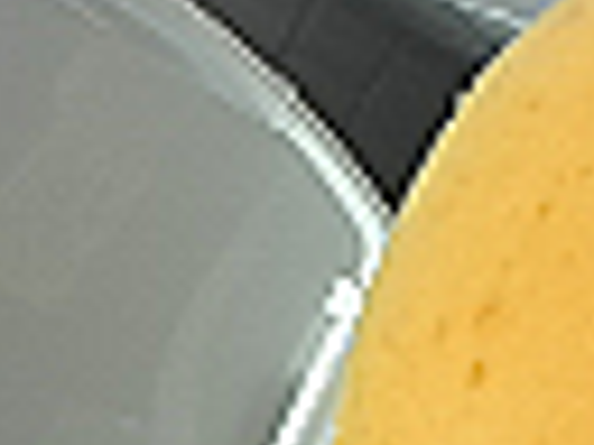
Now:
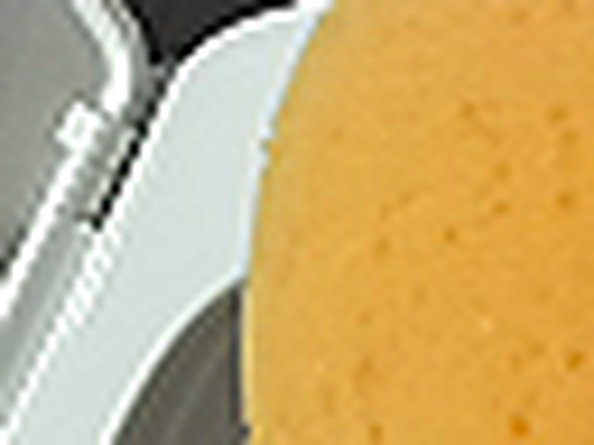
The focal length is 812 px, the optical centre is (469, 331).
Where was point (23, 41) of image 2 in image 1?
[309, 237]
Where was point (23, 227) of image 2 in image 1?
[299, 376]
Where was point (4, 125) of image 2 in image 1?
[291, 300]
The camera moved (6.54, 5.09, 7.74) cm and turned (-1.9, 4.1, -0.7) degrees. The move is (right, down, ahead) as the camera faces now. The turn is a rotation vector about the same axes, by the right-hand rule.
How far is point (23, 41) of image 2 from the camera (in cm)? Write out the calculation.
Match in image 1: (309, 237)
Lens distortion: small
With the camera's turn undone = (309, 237) rotated by (1.9, -4.1, 0.7) degrees = (248, 205)
Parallax in x = 248 - 23 = 225 px
Pixels from centre = 248 - 469 = -221 px
Depth = (focal length * move right - pixels from centre * move ahead) / parallax = (812 * 6.54 - (-221) * 7.74) / 225 = (5310.48 - (-1710.54)) / 225 = 7021.02 / 225 = 31.2 cm
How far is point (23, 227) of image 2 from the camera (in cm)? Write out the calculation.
Match in image 1: (299, 376)
Lens distortion: small
With the camera's turn undone = (299, 376) rotated by (1.9, -4.1, 0.7) degrees = (237, 347)
Parallax in x = 237 - 23 = 214 px
Pixels from centre = 237 - 469 = -232 px
Depth = (focal length * move right - pixels from centre * move ahead) / parallax = (812 * 6.54 - (-232) * 7.74) / 214 = (5310.48 - (-1795.68)) / 214 = 7106.16 / 214 = 33.2 cm
